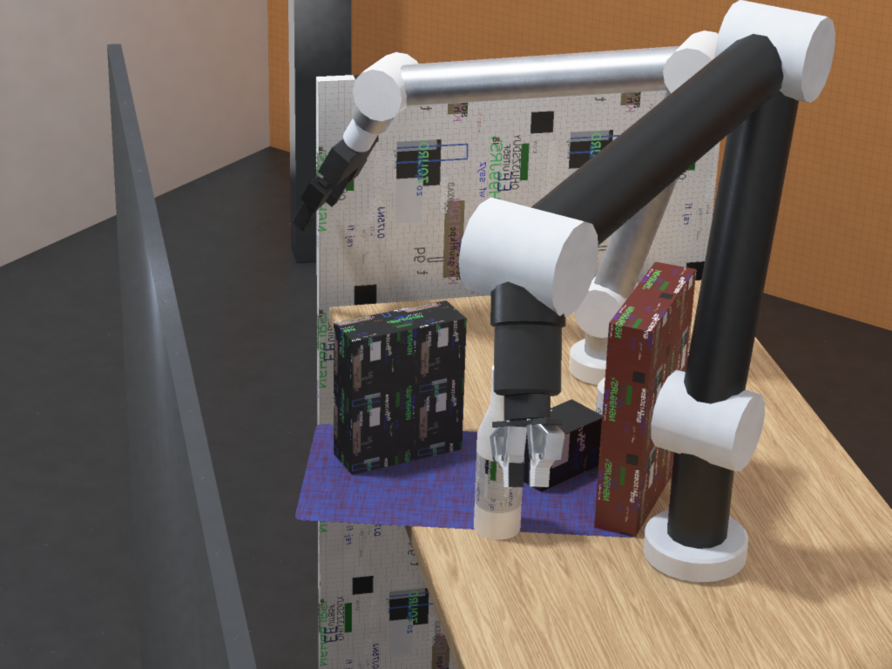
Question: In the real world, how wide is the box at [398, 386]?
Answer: around 0.18 metres

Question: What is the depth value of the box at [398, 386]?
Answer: around 2.56 metres

